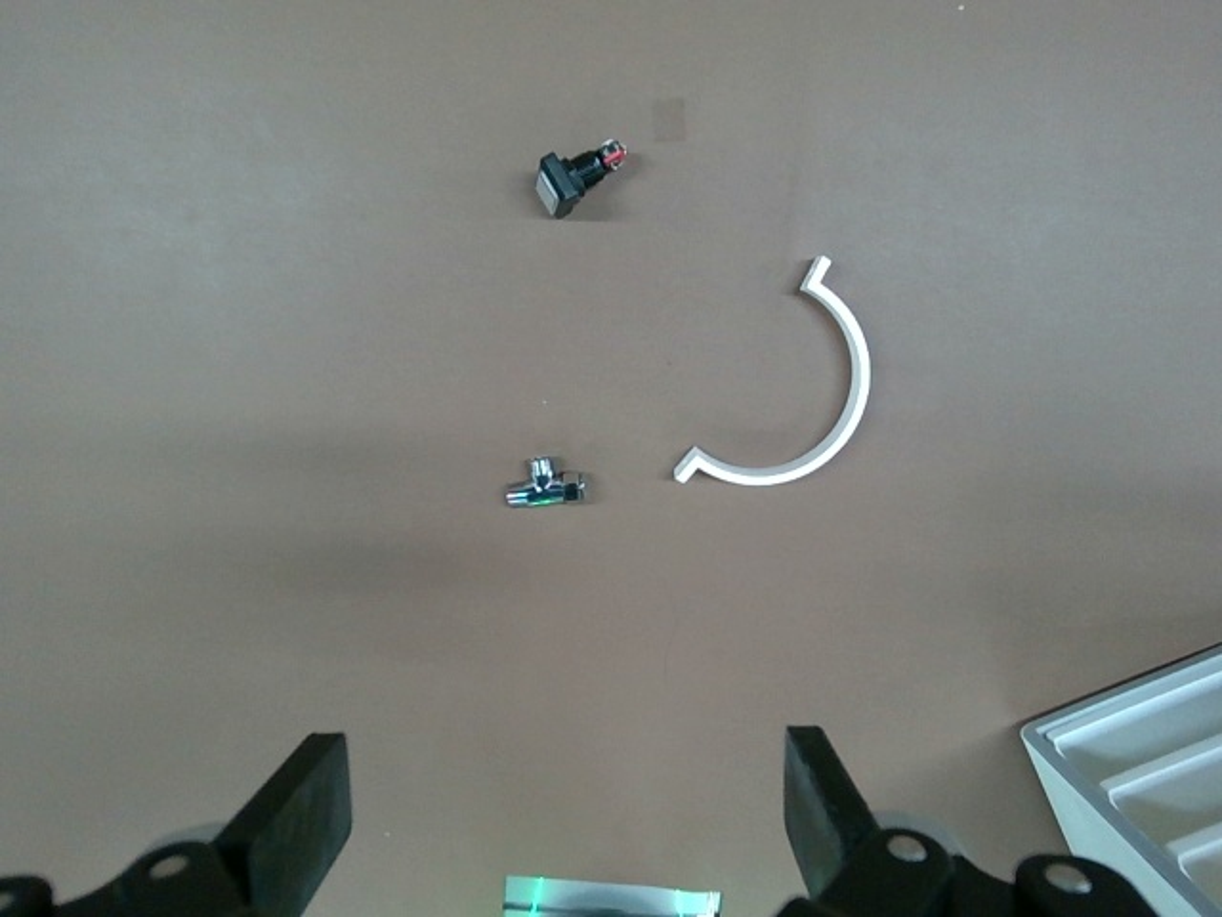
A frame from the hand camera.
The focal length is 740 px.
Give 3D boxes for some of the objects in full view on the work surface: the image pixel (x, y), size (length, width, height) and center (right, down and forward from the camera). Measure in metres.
metal tee pipe fitting: [547, 486]; [0.060, 0.034, 0.017]; [-0.050, 0.017, 0.576] m

